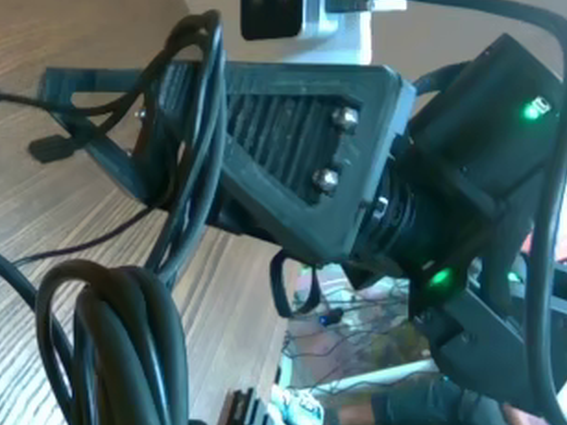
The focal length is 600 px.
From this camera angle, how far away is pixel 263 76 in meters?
0.194

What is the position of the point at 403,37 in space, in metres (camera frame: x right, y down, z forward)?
(0.141, -0.213, 0.783)

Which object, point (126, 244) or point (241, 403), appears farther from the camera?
point (241, 403)

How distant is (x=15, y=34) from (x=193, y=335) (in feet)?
0.936

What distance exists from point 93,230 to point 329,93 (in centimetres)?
28.8

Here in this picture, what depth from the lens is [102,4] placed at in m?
0.572

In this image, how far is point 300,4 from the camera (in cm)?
24.7

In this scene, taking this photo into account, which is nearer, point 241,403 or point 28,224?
point 28,224

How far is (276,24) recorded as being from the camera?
256 mm

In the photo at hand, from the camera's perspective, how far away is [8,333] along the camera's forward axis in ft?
1.066

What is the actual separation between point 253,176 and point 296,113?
0.026 meters

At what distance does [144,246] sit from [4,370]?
19.6 centimetres

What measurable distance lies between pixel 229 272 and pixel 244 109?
0.446 m

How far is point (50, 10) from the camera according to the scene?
19.07 inches

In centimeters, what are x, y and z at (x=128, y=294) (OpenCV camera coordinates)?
(-2.4, 1.3, 9.1)

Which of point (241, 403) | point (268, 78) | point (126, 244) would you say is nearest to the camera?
point (268, 78)

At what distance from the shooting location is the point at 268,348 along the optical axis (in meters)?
0.658

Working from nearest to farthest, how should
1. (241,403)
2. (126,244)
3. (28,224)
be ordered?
1. (28,224)
2. (126,244)
3. (241,403)

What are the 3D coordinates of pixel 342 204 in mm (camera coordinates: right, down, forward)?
(18, -3, 201)

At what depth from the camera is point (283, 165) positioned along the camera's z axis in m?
0.198

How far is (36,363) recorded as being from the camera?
1.108ft

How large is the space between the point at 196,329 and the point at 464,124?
32.8cm
